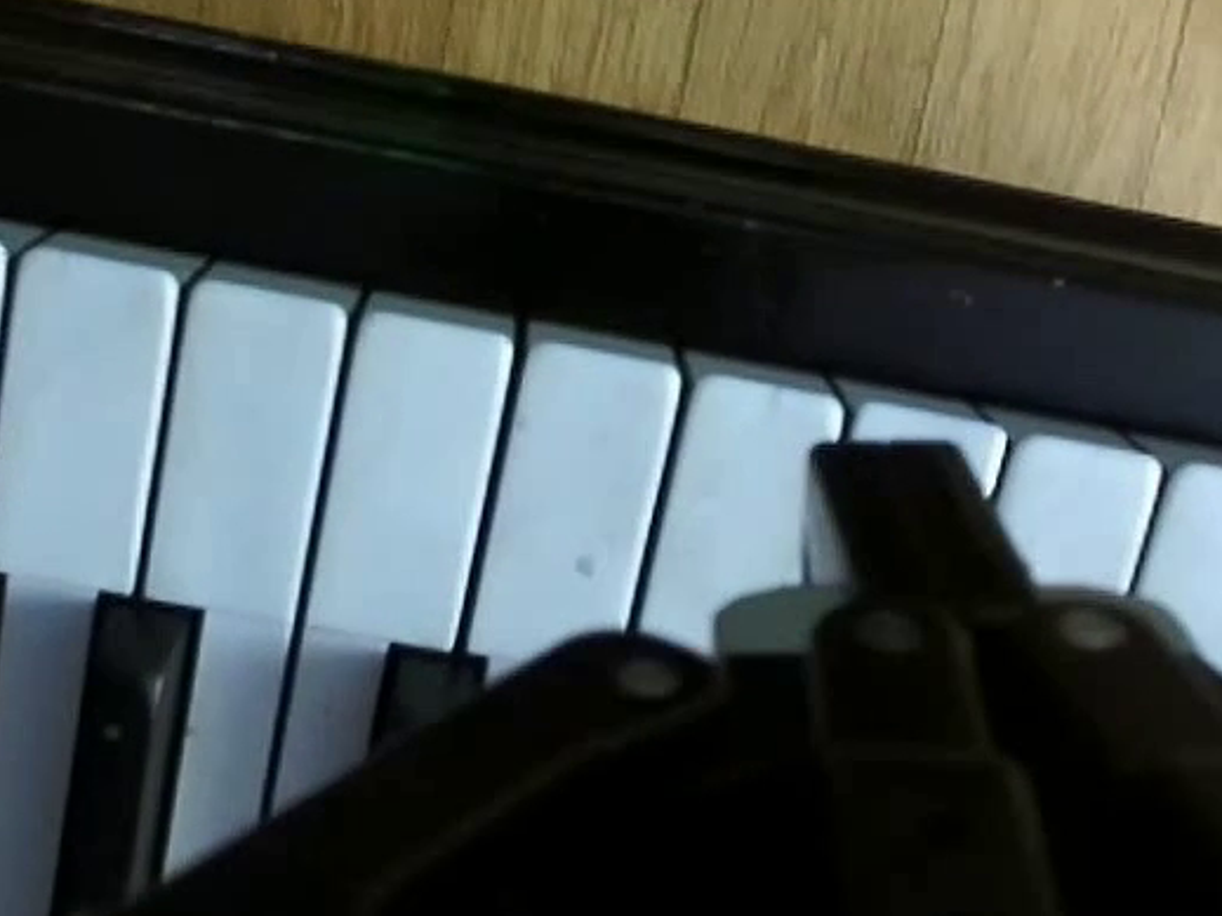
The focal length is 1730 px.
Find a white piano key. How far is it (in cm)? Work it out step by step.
Position in the image: (399, 498)
Edges: (313, 549), (466, 579)
Size in the image = sqrt((466 - 313)^2 + (579 - 549)^2) = 156 px
Actual size: about 2.2 cm
Distance = focal length * actual size / size in the image = 1730 * 2.2 / 156 = 24.4 cm
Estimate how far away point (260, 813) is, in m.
0.257
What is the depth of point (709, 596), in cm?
25.1
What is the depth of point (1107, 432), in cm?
25.2
